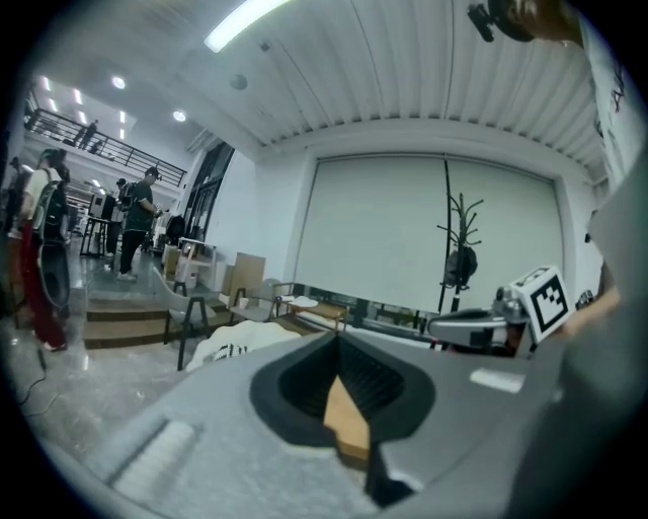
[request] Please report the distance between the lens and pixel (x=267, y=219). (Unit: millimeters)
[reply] 2073 mm
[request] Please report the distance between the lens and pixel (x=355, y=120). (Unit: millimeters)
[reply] 1607 mm
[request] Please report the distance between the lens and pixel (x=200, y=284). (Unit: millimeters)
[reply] 2234 mm
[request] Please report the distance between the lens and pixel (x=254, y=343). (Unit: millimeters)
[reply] 1063 mm
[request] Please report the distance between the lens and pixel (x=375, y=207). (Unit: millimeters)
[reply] 1720 mm
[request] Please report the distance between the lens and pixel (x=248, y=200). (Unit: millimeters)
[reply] 2334 mm
